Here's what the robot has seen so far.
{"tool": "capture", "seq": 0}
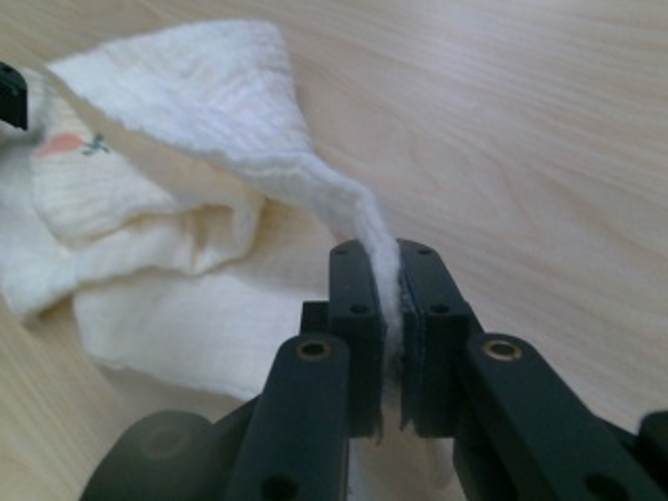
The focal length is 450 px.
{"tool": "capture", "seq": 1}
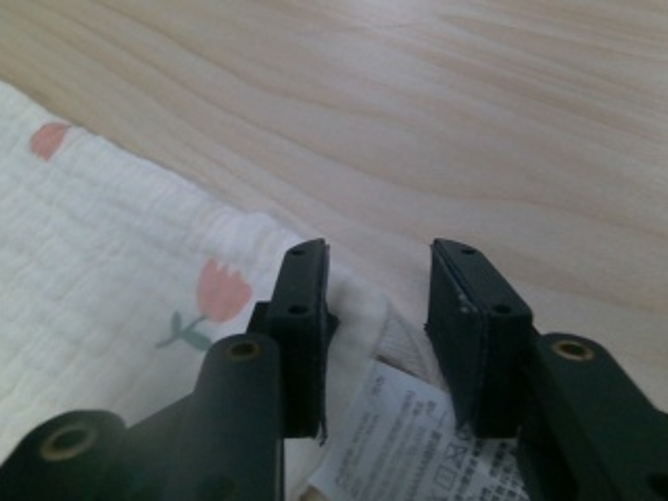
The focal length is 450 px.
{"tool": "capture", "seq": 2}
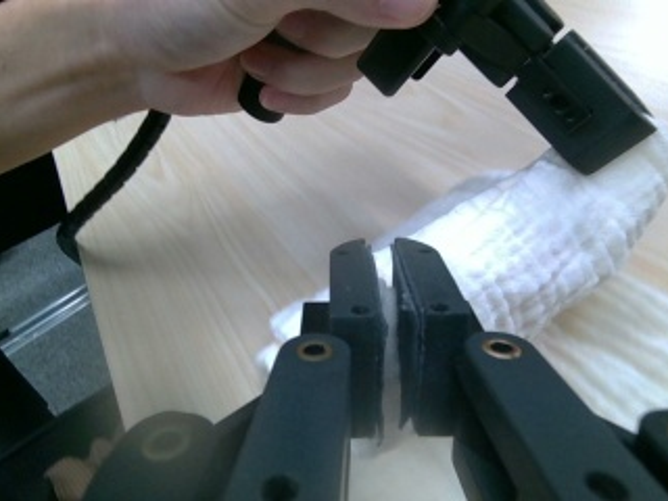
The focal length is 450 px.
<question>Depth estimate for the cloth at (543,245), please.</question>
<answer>0.134 m.</answer>
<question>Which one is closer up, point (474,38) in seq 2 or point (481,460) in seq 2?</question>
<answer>Point (481,460) in seq 2.</answer>
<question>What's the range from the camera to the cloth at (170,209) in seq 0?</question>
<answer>0.164 m.</answer>
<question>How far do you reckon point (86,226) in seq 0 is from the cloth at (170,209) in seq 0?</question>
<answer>0.032 m.</answer>
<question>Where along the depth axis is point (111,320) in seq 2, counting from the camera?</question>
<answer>0.253 m.</answer>
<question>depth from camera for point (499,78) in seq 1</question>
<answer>0.138 m.</answer>
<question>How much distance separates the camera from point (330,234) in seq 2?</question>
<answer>0.254 m.</answer>
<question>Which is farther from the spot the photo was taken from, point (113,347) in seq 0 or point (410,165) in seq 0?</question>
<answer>Point (410,165) in seq 0.</answer>
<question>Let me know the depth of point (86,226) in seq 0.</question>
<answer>0.166 m.</answer>
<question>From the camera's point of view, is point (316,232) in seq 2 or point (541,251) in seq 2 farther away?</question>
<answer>Point (316,232) in seq 2.</answer>
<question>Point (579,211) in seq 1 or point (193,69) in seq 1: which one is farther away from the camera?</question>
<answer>Point (193,69) in seq 1.</answer>
